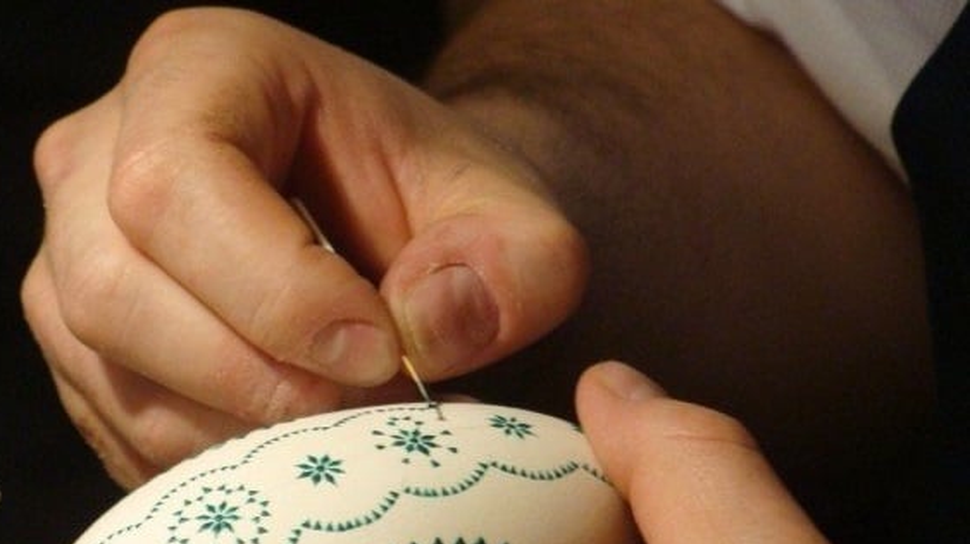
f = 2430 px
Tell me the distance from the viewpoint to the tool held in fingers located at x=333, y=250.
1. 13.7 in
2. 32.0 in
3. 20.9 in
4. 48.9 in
1
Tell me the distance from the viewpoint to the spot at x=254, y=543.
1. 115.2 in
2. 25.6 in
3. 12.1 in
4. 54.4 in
3
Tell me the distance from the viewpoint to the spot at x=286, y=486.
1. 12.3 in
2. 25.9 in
1
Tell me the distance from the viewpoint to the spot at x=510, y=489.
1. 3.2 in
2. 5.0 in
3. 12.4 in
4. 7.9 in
3
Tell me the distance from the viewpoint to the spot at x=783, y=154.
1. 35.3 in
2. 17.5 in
2
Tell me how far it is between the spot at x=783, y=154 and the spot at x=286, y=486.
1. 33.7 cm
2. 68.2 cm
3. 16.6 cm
3
